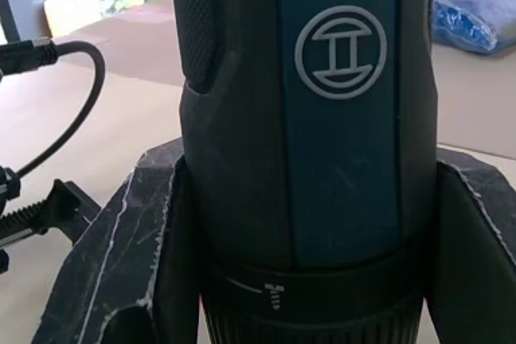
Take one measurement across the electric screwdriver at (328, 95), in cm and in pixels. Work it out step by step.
Physical size ≈ 3.4 cm
Endpoints: (183, 95), (434, 95)
Size in the image = 434 − 183 = 251 px
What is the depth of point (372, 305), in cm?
7.5
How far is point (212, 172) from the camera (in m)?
0.071
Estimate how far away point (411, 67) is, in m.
0.068
